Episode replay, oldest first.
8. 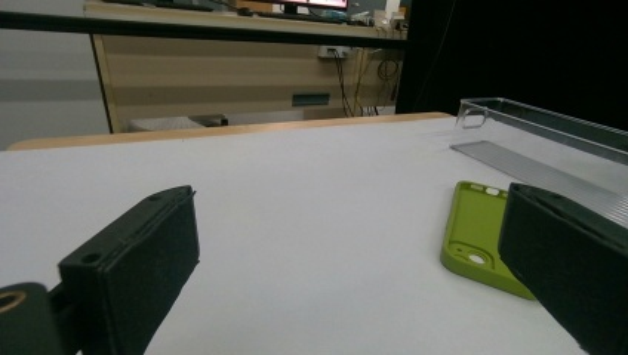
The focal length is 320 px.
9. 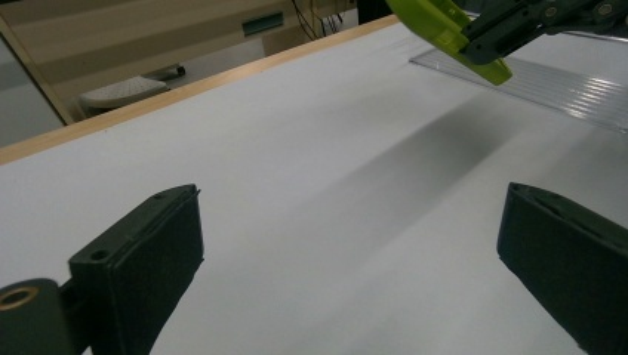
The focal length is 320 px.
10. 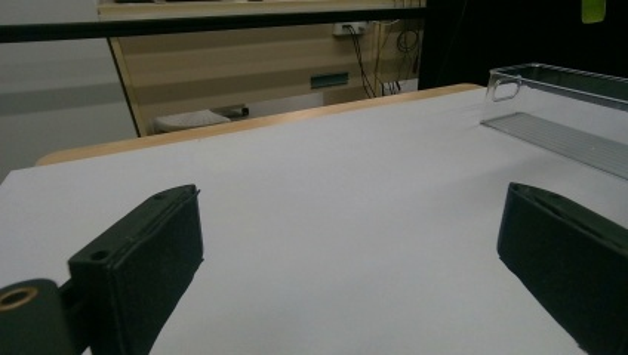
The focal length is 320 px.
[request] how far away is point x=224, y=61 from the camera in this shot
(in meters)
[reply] 1.360
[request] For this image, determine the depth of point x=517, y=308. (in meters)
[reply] 0.193
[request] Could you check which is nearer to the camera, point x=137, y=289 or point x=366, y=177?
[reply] point x=137, y=289
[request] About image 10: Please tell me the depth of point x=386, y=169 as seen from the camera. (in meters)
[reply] 0.344
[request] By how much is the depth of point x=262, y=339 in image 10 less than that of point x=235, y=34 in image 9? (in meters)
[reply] 1.253
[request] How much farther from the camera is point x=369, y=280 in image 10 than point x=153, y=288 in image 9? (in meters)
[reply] 0.145
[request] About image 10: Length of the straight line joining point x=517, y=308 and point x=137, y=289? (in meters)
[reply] 0.212
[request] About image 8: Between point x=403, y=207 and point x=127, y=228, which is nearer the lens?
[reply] point x=127, y=228
